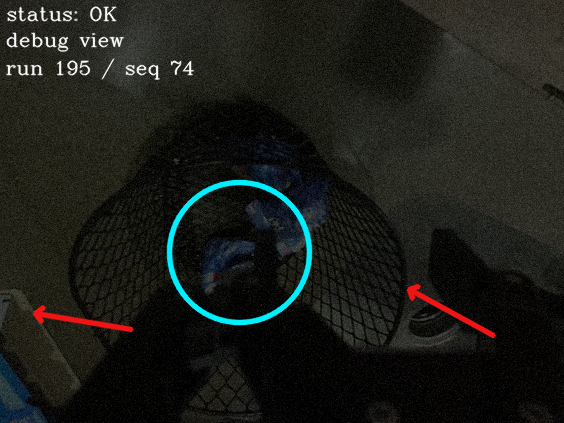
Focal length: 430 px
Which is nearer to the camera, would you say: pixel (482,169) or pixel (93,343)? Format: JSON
{"result": "pixel (482,169)"}
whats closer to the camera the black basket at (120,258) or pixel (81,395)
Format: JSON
{"result": "pixel (81,395)"}
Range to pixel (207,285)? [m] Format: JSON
{"result_m": 0.312}
